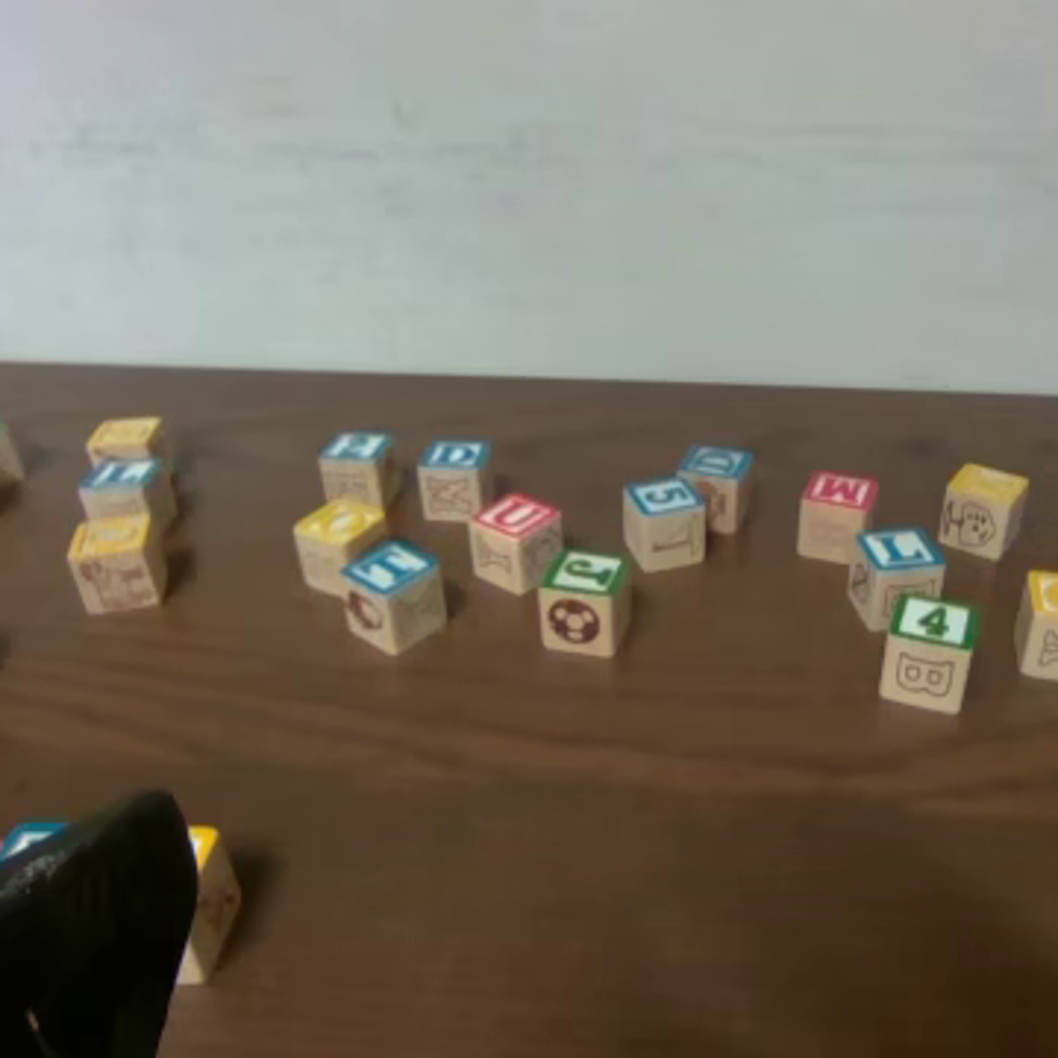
What's the distance to the yellow-faced cube @ (983, 504) from the camera position? Tell me briefly.
=> 17.3 inches or so.
narrower than 3 inches, the yellow-faced cube @ (983, 504)?
=> Yes.
